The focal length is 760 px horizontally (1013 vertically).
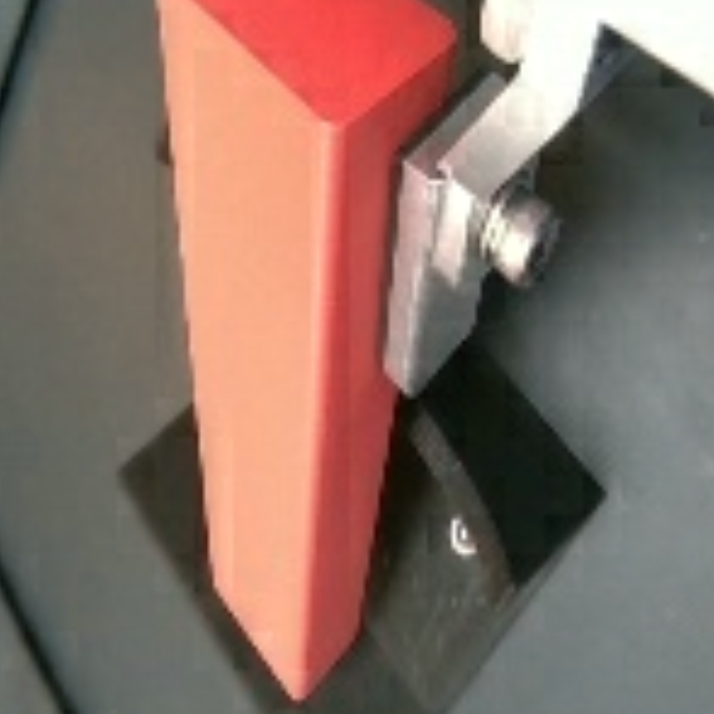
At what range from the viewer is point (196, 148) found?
4.97 inches

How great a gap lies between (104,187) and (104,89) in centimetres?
2.9

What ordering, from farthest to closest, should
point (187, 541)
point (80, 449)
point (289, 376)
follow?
point (80, 449) > point (187, 541) > point (289, 376)

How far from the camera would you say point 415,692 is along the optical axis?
9.52 inches

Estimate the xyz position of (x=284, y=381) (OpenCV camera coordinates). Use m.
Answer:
(-0.013, 0.003, 0.138)

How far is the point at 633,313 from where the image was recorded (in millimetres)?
210

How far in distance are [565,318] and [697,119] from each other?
5.0cm

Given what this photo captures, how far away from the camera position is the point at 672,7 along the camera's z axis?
0.071m

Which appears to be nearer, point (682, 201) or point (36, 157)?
point (682, 201)

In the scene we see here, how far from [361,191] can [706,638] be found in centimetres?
15.2

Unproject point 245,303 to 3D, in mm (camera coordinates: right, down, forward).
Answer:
(-20, -7, 136)

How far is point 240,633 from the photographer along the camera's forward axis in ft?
0.799

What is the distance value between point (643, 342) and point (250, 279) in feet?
0.405

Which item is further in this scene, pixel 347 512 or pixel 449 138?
pixel 347 512

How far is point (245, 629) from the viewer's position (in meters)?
0.228

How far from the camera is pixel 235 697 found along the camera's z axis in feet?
0.947

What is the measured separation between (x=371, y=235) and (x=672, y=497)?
129 mm

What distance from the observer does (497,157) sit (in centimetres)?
10.8

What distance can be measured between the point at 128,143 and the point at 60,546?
0.468 ft

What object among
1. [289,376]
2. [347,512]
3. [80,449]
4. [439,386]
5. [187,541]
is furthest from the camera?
[80,449]

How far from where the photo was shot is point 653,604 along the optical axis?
21.1 cm

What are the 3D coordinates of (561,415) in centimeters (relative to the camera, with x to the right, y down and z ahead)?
(5.8, 1.3, 22.2)

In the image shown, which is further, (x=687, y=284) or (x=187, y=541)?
(x=187, y=541)
